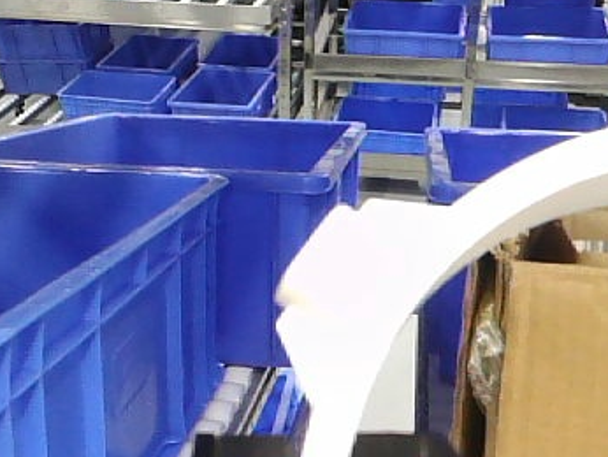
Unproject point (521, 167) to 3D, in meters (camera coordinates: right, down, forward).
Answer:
(0.029, -0.008, 0.116)

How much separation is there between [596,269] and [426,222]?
24.3 centimetres

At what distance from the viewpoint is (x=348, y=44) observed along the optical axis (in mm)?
2677

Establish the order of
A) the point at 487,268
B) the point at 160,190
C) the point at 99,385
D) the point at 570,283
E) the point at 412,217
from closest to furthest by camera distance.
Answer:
1. the point at 412,217
2. the point at 570,283
3. the point at 487,268
4. the point at 99,385
5. the point at 160,190

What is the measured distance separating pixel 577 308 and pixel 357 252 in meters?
0.239

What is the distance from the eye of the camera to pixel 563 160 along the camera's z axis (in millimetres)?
111

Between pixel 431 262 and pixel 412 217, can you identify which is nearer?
pixel 431 262

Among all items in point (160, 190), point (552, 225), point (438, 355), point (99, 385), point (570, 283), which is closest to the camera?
point (570, 283)

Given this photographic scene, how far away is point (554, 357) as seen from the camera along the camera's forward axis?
1.201 feet

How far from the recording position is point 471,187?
2.292ft

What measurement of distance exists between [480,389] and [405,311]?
0.290 metres

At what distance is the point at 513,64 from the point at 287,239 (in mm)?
2093

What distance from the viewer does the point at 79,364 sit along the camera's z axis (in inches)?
16.27

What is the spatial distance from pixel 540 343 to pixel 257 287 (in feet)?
1.176

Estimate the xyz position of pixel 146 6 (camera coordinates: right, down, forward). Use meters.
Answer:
(-0.457, -0.649, 2.619)

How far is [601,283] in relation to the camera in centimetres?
35.7

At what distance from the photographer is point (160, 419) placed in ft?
1.834

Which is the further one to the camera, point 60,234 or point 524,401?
point 60,234

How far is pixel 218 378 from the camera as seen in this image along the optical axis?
0.687 metres

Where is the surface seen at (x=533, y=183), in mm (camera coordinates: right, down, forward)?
(29, -6, 111)

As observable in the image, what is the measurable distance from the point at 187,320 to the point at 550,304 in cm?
29.1

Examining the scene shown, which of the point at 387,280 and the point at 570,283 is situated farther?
the point at 570,283

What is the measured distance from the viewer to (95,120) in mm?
1017
